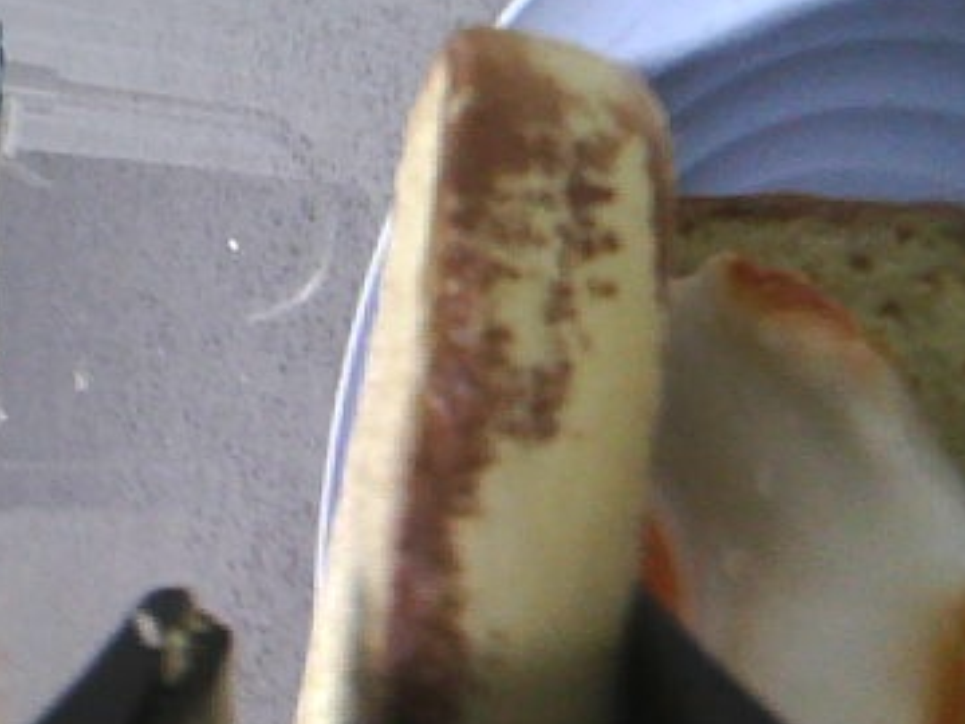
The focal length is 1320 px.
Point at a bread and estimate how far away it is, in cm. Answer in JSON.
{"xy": [483, 564], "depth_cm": 9.2}
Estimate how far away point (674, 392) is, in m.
0.144
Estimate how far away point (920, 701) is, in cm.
13.2
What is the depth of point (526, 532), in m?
0.092
